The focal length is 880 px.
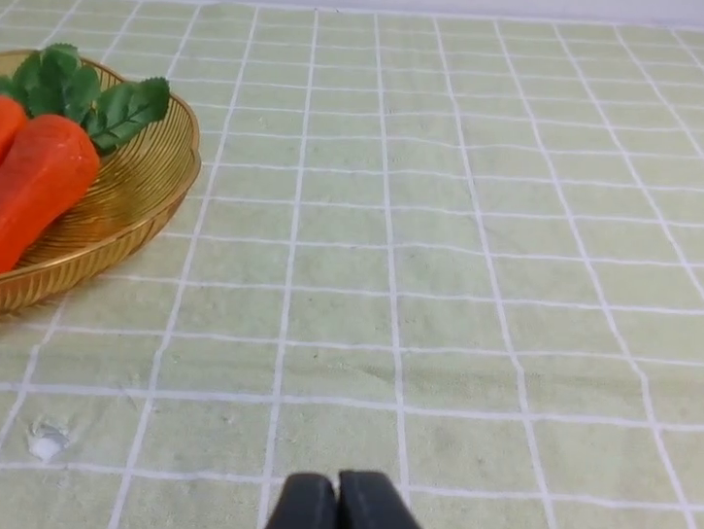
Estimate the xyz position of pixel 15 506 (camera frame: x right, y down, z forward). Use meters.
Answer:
(-0.113, 0.081, 0.289)

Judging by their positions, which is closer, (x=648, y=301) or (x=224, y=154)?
(x=648, y=301)

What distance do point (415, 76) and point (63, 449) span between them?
41.4 cm

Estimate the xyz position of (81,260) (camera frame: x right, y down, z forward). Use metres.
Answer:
(-0.109, -0.002, 0.352)

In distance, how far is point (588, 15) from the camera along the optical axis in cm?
77.0

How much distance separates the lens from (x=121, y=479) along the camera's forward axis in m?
0.302

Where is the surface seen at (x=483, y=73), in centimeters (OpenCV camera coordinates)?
(9.4, -13.8, 65.1)

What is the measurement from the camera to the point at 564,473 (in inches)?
12.67

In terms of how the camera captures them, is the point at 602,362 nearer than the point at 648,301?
Yes

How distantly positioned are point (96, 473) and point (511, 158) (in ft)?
1.078

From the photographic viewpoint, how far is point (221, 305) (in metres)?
0.392

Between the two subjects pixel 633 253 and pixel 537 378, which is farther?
pixel 633 253

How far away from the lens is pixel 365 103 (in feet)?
1.949

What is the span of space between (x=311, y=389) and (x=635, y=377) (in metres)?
0.136

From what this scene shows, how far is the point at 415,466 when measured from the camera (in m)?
0.318

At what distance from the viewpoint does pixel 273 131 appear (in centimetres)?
55.1

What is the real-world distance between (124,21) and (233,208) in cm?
30.5

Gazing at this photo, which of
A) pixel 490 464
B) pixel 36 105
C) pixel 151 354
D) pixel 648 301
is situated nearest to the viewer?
pixel 490 464

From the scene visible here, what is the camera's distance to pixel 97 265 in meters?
0.368

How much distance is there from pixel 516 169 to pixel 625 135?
0.097m

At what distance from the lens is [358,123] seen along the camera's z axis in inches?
22.29

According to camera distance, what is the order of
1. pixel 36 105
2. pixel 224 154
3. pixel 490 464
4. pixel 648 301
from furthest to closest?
1. pixel 224 154
2. pixel 36 105
3. pixel 648 301
4. pixel 490 464

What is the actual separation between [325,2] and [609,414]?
515 millimetres
